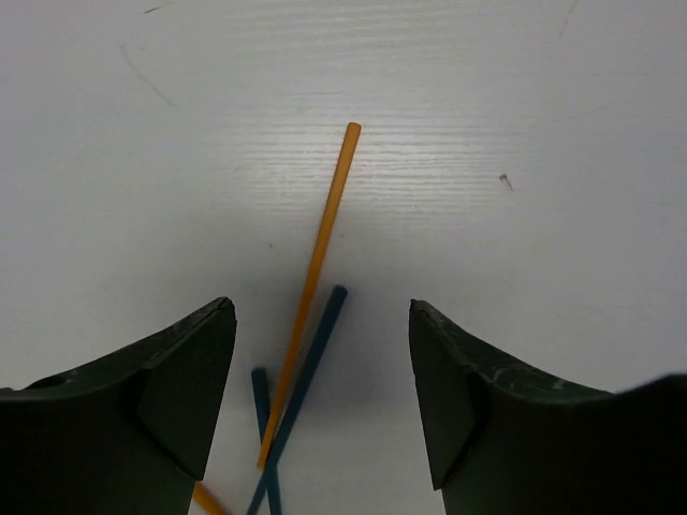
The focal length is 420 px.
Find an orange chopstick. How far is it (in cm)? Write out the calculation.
Location: (351, 136)
Edges: (259, 467), (355, 123)
Apparent size = sqrt((355 - 259)**2 + (467 - 123)**2) = 357 px
Physical size ~ 19.5 cm
Depth = focal length * physical size / apparent size = 420 * 19.5 / 357 = 22.9 cm
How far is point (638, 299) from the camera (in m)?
0.226
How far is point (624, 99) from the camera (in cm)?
21.3
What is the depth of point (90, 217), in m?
0.221
